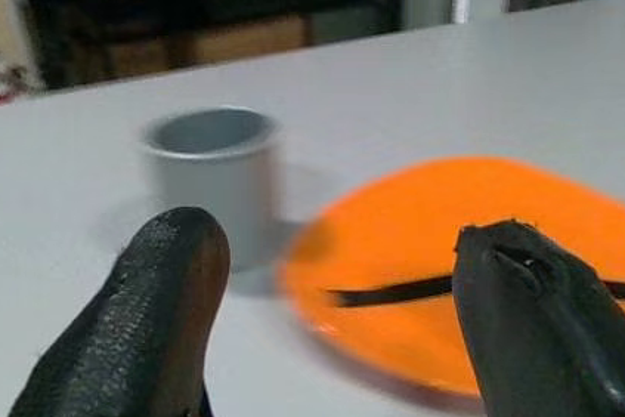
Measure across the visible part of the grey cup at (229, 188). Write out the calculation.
True size ≈ 7.3 cm
Edge pixels: (155, 193), (279, 186)
Apparent size = √((279 - 155)² + (193 - 186)²) = 124 px
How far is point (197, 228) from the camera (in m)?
0.089
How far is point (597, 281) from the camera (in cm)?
7.4
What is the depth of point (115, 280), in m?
0.074
